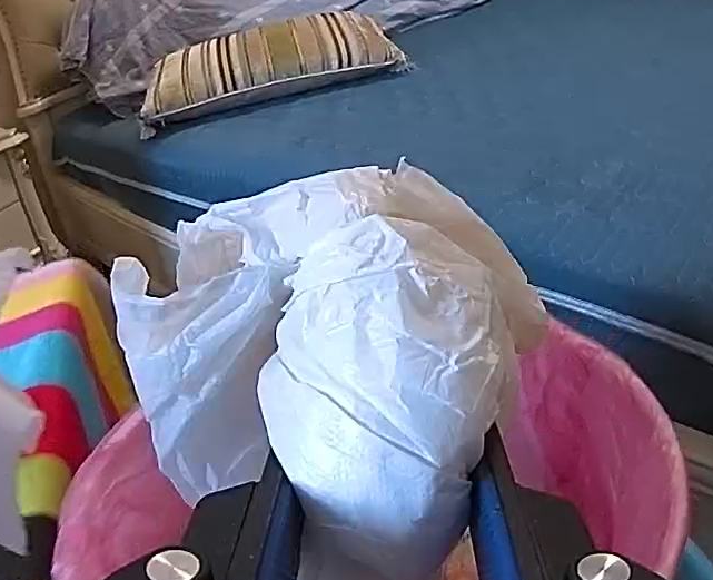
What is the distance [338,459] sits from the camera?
10.1 cm

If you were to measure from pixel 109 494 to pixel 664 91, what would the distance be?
103.7 cm

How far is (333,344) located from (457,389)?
2.0cm

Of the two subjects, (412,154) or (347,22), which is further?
(347,22)

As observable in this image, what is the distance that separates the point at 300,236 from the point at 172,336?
0.030 meters

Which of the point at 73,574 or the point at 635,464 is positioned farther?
the point at 635,464

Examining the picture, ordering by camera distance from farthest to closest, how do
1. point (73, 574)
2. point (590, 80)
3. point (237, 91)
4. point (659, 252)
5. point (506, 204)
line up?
1. point (237, 91)
2. point (590, 80)
3. point (506, 204)
4. point (659, 252)
5. point (73, 574)

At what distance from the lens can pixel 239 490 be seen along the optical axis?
9.8cm

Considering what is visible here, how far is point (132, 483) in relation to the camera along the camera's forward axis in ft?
0.897

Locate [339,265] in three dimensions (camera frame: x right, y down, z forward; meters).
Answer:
(-0.003, -0.004, 0.112)

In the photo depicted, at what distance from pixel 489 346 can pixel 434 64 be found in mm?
1386

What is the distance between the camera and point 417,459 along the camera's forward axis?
100mm

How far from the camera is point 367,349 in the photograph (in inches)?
4.12

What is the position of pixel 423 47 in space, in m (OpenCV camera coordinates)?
(0.156, -0.577, 1.560)

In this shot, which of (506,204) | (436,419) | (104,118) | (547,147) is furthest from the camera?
(104,118)

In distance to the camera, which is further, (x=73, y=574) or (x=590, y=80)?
(x=590, y=80)

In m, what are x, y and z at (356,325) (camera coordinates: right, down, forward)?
(0.000, 0.006, 0.107)

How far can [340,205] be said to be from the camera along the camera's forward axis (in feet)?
0.407

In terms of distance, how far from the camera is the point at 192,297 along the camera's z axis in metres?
0.123

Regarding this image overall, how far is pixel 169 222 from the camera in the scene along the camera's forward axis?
4.507 feet

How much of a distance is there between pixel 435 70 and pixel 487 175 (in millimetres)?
587

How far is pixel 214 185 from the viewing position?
1153mm

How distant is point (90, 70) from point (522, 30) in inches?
43.55
